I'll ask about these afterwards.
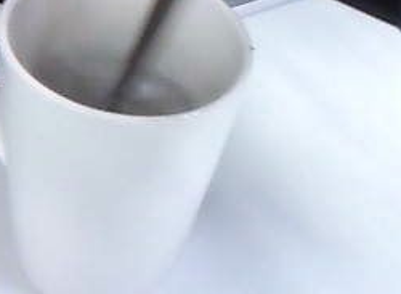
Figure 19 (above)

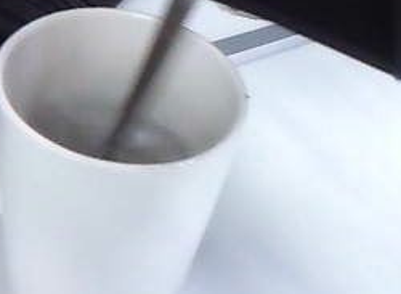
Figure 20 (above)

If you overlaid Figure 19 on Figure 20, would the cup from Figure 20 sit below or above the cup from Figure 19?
below
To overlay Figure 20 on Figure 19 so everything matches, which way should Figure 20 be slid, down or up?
up
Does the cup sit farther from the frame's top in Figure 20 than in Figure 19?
yes
